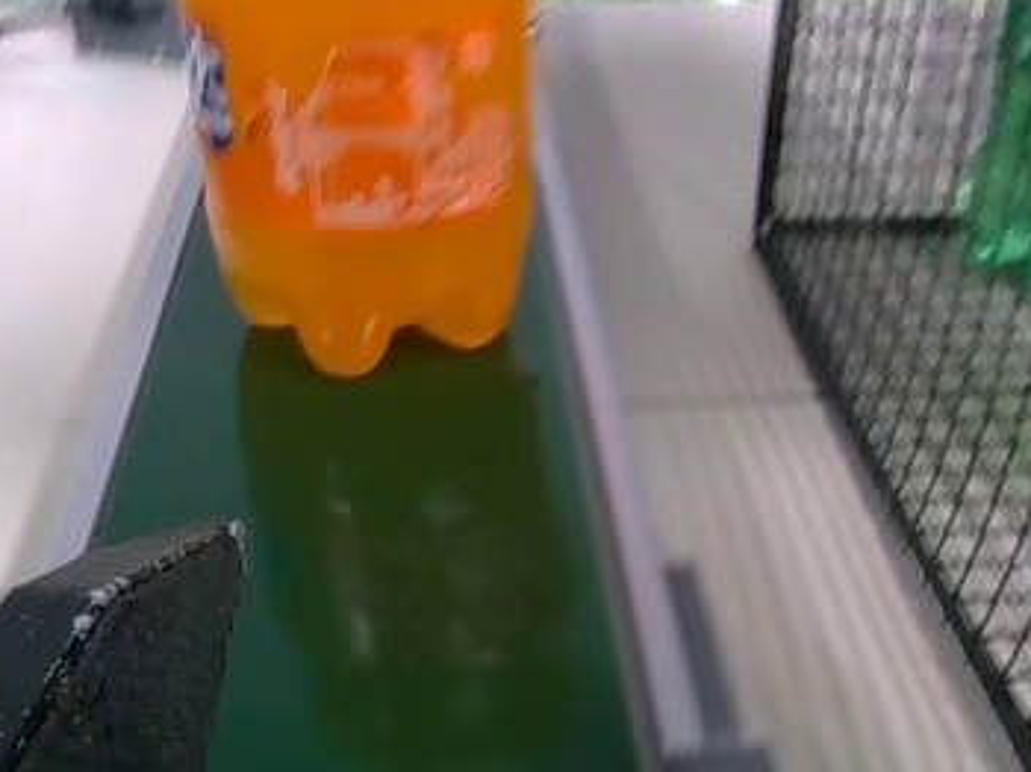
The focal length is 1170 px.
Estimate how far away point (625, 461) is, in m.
0.201
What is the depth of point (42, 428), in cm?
33.1
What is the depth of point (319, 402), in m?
0.212
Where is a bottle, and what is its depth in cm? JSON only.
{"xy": [354, 86], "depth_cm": 19.9}
